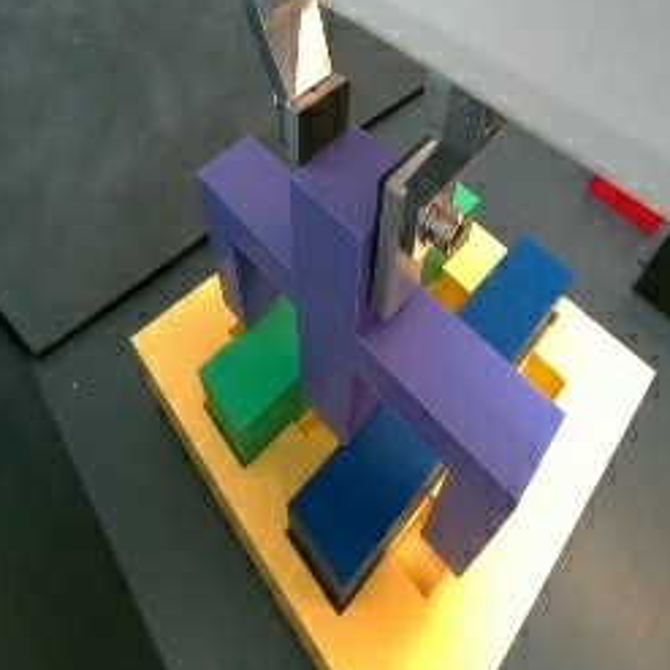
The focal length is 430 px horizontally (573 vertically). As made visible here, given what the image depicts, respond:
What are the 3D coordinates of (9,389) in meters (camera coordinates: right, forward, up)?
(-0.197, 0.250, -0.025)

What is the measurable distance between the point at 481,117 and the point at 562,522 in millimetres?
181

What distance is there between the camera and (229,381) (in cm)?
21.4

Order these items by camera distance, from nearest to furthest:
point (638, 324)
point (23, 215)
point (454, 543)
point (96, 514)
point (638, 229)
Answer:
point (454, 543)
point (96, 514)
point (23, 215)
point (638, 324)
point (638, 229)

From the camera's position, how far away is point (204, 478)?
0.258 metres

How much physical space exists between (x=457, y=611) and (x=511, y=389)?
0.323 ft

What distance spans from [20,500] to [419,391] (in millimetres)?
188

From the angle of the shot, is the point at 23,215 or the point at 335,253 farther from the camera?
the point at 23,215

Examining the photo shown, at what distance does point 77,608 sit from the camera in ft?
0.609

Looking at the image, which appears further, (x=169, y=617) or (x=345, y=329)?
(x=169, y=617)

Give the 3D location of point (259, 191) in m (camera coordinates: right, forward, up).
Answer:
(-0.033, 0.184, 0.047)

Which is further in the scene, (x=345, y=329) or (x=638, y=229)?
(x=638, y=229)

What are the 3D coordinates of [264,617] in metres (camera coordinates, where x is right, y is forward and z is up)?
(-0.040, 0.237, -0.119)

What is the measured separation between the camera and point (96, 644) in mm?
183

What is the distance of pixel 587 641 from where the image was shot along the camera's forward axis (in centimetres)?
24.1

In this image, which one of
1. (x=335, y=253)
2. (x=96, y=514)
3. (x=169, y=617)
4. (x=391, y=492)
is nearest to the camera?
(x=335, y=253)

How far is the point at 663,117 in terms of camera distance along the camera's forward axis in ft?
0.178

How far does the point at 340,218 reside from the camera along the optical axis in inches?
4.96

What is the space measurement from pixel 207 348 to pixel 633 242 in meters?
0.390

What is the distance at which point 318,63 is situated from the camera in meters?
0.136

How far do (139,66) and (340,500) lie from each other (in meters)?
0.302

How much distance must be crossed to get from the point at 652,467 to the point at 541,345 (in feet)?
0.365

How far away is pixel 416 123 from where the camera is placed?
1.555 feet
